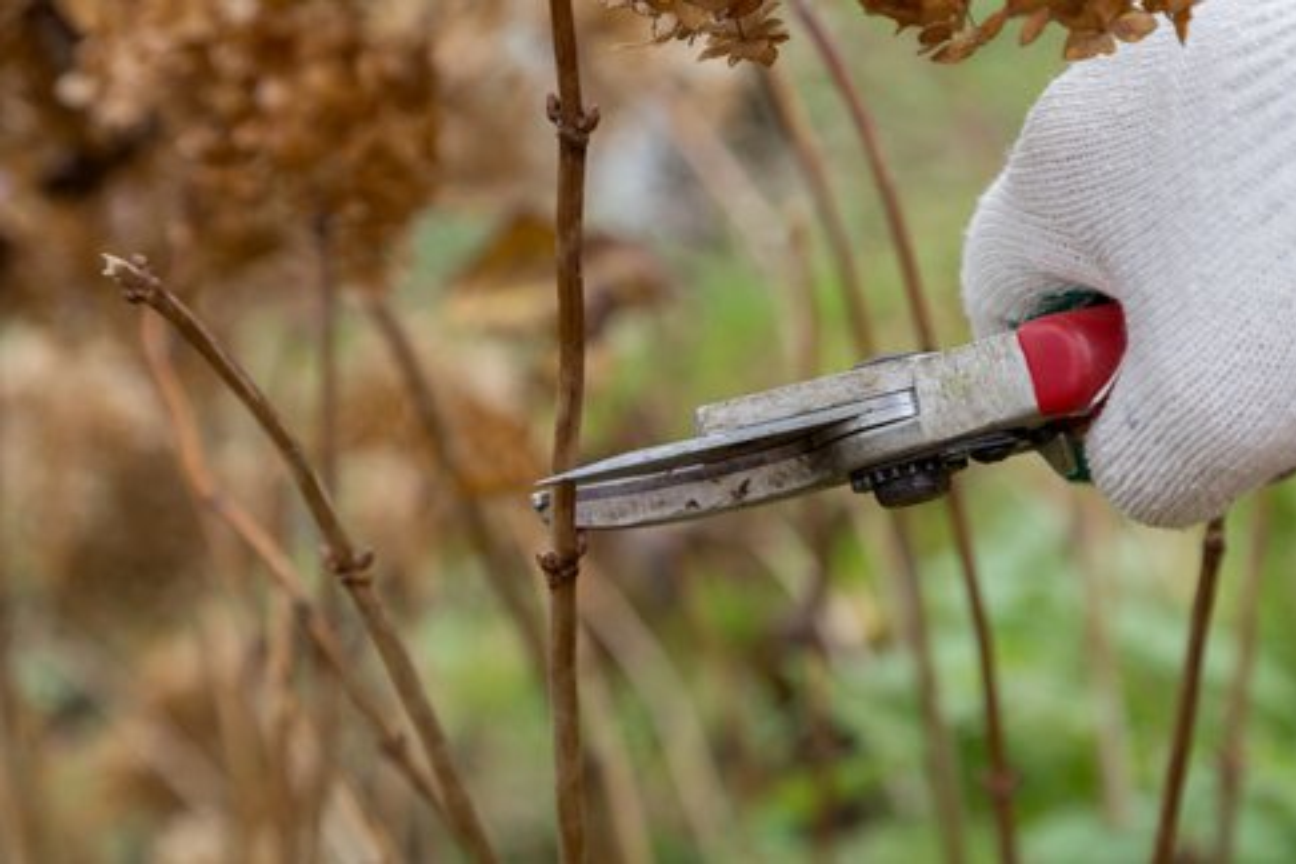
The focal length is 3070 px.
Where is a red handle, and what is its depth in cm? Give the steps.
Position in the image: (1073, 356)
Endpoints: (1041, 412), (1110, 302)
Size in pixels = √((1110 − 1041)² + (412 − 302)²) = 130 px
Actual size ≈ 2.6 cm
Distance from the camera = focal length × actual size / size in pixels = 3070 × 2.6 / 130 = 61.4 cm
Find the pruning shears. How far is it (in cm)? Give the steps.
Position in the image: (870, 430)
Endpoints: (540, 510), (1116, 366)
Size in pixels = √((1116 − 540)² + (510 − 366)²) = 594 px
Actual size ≈ 11.5 cm
Distance from the camera = focal length × actual size / size in pixels = 3070 × 11.5 / 594 = 59.4 cm
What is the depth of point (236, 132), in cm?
84.4
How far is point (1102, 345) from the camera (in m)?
0.623
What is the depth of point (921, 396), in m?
0.594
